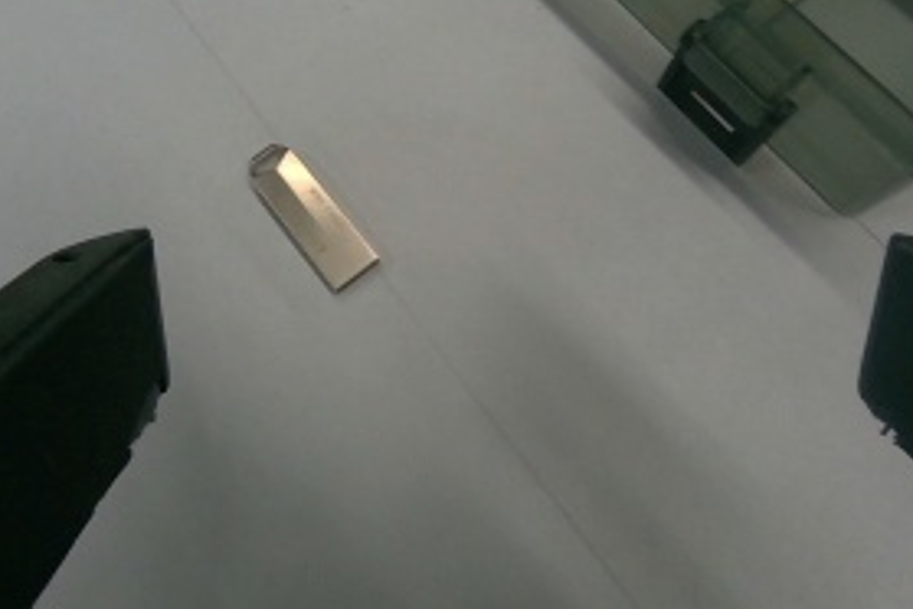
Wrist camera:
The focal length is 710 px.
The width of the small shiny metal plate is 0.013 meters.
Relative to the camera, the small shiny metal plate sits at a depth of 0.163 meters.
